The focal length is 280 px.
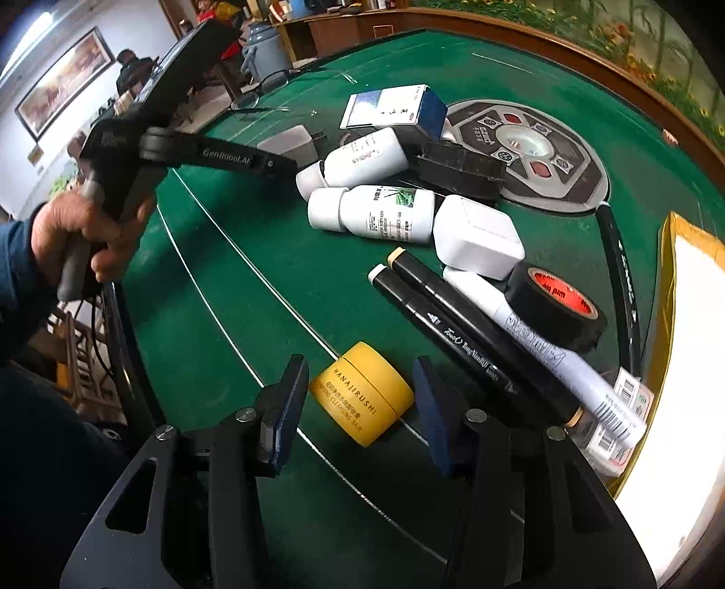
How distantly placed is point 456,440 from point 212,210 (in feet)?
0.89

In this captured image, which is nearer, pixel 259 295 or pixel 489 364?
pixel 489 364

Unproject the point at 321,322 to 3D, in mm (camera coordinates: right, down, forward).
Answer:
(-23, 16, 168)

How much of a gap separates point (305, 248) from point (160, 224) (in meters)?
0.20

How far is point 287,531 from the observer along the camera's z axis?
4.55 inches

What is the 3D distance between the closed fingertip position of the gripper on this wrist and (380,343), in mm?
31

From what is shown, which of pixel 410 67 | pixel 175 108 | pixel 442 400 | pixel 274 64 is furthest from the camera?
pixel 274 64

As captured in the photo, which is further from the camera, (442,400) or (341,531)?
(341,531)

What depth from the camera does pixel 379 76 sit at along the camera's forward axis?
31.4 centimetres

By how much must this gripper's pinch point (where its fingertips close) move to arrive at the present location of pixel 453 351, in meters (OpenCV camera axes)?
(0.047, -0.008, 0.006)

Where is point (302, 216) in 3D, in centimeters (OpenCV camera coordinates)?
(-4.4, -6.2, 20.9)

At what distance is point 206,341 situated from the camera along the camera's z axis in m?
0.18

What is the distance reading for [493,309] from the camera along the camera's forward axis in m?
0.13

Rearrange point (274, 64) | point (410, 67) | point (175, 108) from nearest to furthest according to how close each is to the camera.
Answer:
point (175, 108)
point (410, 67)
point (274, 64)

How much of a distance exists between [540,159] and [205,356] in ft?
1.07

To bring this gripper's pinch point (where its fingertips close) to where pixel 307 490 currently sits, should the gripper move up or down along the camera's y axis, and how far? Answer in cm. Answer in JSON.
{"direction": "down", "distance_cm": 7.2}

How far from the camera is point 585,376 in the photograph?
89 millimetres

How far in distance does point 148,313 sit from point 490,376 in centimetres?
26.6

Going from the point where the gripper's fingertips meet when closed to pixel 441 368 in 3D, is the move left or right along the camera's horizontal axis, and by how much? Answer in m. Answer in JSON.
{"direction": "right", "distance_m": 0.044}

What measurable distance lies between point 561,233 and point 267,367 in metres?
0.23

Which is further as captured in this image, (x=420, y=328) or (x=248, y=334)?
(x=248, y=334)

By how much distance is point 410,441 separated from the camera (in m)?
0.13

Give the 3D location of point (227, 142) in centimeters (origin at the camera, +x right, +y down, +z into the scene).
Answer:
(-8.0, -9.3, 13.7)

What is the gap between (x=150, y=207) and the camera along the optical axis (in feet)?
0.50

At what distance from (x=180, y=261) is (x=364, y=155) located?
7.27 inches

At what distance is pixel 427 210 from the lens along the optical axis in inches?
5.95

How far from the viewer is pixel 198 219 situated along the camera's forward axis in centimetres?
23.7
